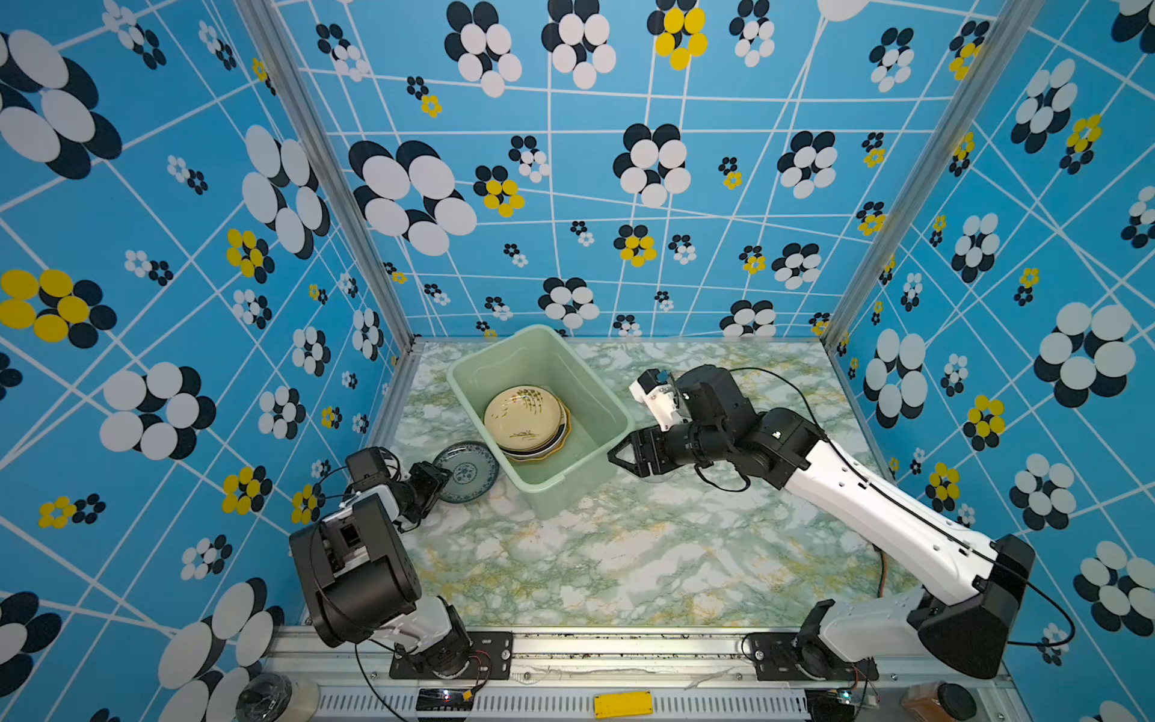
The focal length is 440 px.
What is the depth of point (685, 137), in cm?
86.5
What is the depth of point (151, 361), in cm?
55.3
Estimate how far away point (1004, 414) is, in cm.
74.8
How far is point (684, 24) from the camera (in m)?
0.74
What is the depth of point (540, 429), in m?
1.00
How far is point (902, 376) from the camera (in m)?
0.99
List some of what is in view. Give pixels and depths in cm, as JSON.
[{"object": "brown jar black lid", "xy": [933, 701], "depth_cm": 64.4}, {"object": "yellow tag on rail", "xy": [624, 705], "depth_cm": 70.2}, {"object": "clear tape roll", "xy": [269, 695], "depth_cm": 62.8}]
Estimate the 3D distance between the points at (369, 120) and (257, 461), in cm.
64.6
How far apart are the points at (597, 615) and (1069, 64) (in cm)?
111.8
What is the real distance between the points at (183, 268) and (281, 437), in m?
0.32
